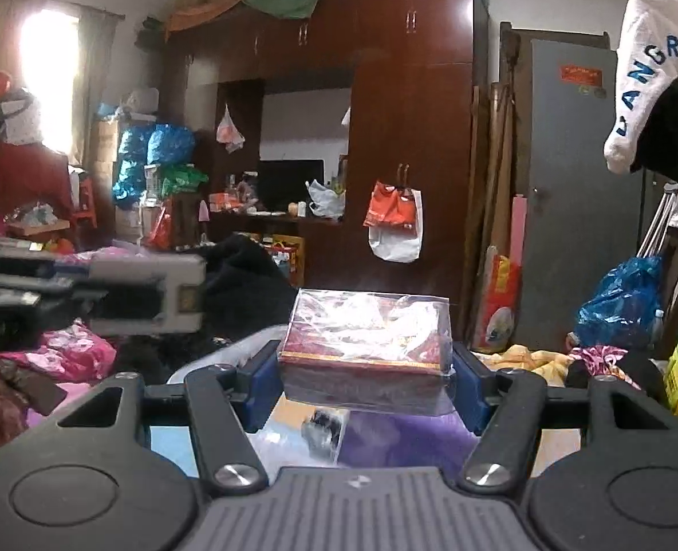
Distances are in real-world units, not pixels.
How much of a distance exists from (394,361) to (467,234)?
2.35 meters

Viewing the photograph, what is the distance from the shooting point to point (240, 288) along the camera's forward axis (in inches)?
55.55

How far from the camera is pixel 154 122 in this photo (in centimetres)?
321.8

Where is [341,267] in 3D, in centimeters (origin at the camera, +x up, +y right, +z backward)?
(4.9, 1.6, -272.1)

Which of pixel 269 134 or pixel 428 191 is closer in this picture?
pixel 428 191

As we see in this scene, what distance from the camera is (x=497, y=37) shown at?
8.010 feet

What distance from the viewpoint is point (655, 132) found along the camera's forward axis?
869 millimetres

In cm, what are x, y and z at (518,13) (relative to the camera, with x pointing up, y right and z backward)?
(178.9, 121.4, -234.5)

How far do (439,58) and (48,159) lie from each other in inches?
107.75

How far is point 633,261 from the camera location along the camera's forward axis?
139.2 cm

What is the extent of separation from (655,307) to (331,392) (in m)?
1.57

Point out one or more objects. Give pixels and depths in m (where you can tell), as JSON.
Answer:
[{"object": "purple packet", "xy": [405, 441], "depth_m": 0.261}, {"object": "clear basket", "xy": [234, 353]}]

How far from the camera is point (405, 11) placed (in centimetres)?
220.6

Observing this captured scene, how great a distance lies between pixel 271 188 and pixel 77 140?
5.818 ft

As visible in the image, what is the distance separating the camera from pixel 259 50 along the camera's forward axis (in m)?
2.74

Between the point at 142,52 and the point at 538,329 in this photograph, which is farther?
the point at 142,52

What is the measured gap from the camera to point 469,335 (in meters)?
2.52
